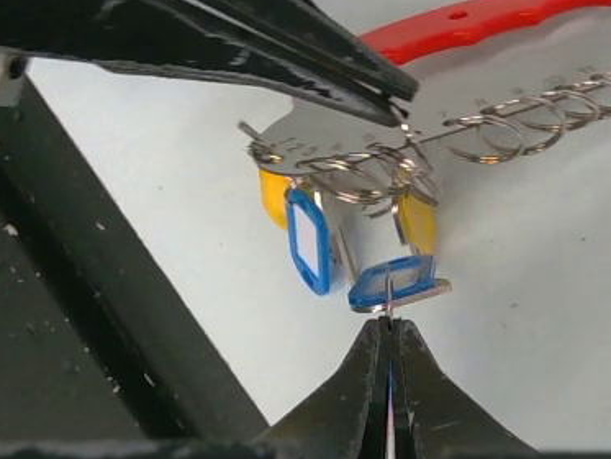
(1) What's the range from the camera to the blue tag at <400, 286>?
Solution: Somewhere near 15.7cm.
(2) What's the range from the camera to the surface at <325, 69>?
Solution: Somewhere near 13.2cm.
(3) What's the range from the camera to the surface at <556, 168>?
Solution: Somewhere near 21.8cm.
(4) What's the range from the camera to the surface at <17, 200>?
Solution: Somewhere near 28.5cm.
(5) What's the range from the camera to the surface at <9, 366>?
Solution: Somewhere near 27.3cm.
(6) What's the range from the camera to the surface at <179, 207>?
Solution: Somewhere near 26.0cm.
